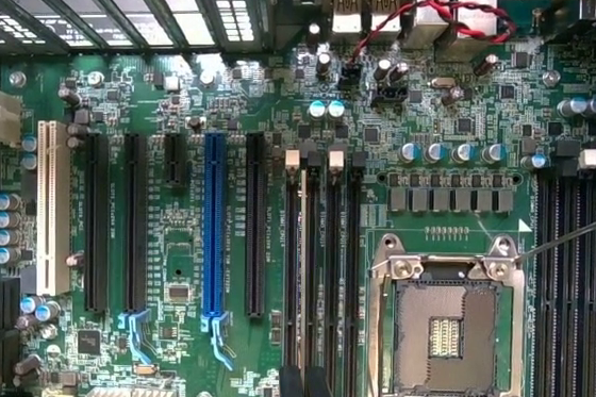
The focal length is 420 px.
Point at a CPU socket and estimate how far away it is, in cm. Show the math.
Pixel: (446, 329)
Edge pixels: (367, 328), (522, 331)
Span in pixels = sqrt((522 - 367)^2 + (331 - 328)^2) = 155 px
Physical span: about 7.7 cm
Distance from the camera = focal length * physical span / span in pixels = 420 * 7.7 / 155 = 20.9 cm
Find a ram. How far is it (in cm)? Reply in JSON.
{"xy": [302, 269], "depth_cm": 21.1}
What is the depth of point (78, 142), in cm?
20.7
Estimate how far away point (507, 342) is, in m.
0.208
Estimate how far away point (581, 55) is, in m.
0.205
